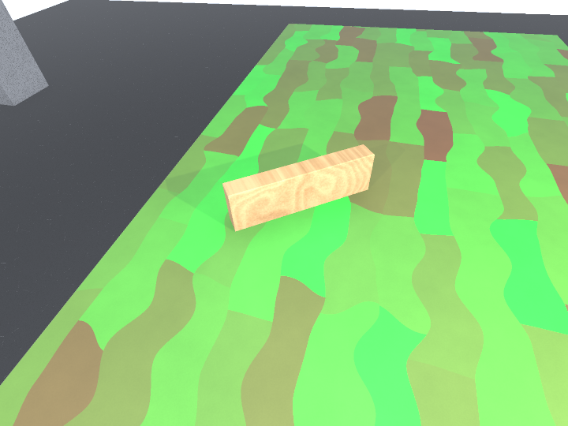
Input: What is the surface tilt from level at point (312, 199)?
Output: about 90°
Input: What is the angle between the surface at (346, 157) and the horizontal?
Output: about 1°
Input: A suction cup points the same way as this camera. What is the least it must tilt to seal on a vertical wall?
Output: about 45°
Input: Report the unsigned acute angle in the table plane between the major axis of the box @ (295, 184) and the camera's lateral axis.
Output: about 22°
